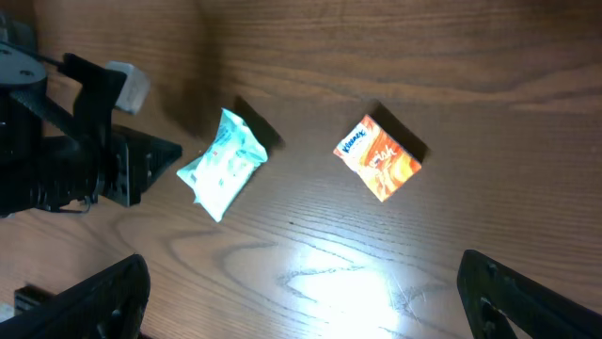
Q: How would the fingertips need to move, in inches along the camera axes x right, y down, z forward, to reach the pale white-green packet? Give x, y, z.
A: (-3.9, -1.1, 10.8)
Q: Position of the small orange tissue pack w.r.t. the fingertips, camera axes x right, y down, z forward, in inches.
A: (2.8, -1.9, 7.9)
